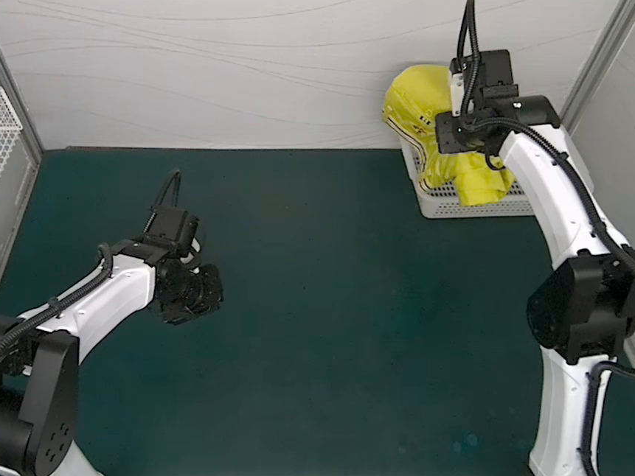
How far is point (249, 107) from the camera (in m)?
1.162
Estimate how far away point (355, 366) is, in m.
0.929
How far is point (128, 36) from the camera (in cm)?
103.2
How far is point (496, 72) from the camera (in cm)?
71.9
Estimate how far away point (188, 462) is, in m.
0.819
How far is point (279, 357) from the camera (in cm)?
93.2
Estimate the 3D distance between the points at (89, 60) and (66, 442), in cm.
79.7
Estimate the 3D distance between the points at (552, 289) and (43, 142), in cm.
109.2
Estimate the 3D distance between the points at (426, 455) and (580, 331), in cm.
37.0
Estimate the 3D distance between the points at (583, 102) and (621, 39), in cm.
15.4
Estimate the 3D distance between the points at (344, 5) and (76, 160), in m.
0.696
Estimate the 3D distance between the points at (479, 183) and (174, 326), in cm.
54.3
